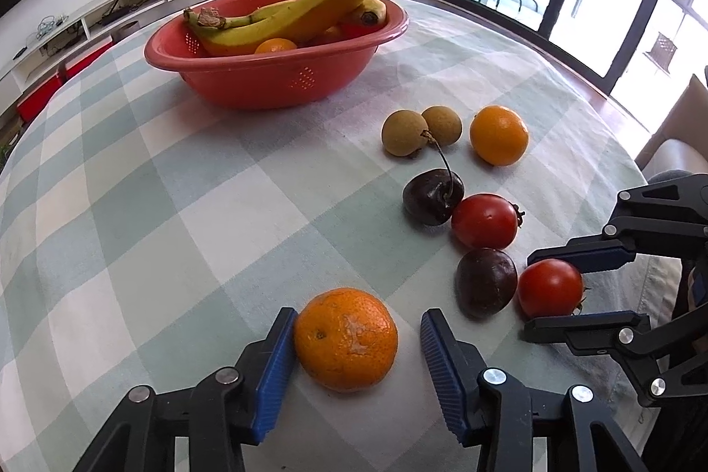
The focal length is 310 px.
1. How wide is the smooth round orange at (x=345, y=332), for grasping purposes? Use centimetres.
Somewhere near 3.6 cm.
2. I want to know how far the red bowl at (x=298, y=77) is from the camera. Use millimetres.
Around 158 mm.
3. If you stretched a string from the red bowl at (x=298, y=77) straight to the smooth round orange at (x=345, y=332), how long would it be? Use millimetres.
Just about 140 mm.
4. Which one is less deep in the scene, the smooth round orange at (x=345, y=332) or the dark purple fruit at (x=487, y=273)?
The smooth round orange is the nearer one.
